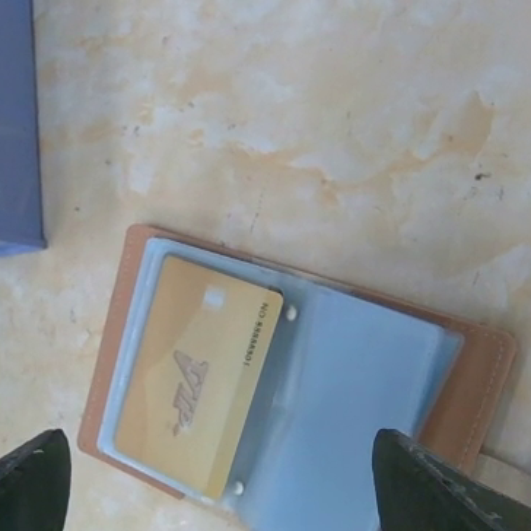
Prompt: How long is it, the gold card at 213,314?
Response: 0.085 m

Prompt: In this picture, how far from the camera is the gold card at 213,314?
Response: 0.246 m

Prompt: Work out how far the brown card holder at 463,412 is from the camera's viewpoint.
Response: 0.216 m

